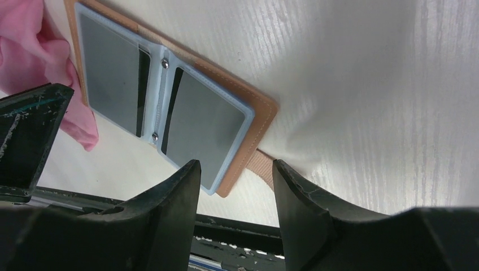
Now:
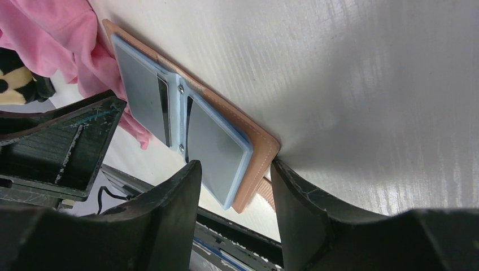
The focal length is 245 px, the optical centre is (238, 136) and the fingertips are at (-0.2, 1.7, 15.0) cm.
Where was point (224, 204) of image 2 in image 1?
[210, 188]
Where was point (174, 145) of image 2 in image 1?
[147, 134]
